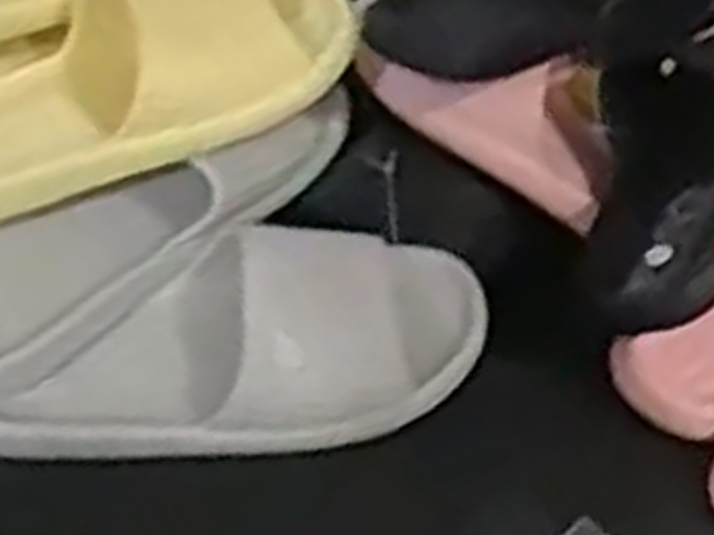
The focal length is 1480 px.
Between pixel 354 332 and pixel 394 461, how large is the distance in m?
0.067

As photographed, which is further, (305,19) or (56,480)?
(305,19)

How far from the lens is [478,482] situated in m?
0.727

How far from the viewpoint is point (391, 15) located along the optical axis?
2.576 ft

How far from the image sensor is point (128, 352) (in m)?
0.726

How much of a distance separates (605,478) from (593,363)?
5.9 centimetres

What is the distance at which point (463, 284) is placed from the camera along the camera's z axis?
30.09 inches

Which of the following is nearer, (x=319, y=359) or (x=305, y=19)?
(x=319, y=359)

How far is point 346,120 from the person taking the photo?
0.817 meters

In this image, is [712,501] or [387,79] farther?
[387,79]

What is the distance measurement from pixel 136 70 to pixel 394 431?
0.723 feet

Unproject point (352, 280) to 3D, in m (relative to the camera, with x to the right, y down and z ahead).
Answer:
(-0.002, 0.007, 0.748)

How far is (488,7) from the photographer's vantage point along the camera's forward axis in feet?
2.641

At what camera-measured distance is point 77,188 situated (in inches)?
28.20

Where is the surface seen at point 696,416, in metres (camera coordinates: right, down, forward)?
(0.169, 0.074, 0.732)

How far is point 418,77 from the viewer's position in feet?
2.622

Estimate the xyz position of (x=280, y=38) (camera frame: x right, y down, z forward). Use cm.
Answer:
(-3.8, -11.4, 74.4)

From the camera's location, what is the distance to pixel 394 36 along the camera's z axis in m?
0.784

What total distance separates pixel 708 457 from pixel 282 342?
0.705 ft

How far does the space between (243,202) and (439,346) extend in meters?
0.123
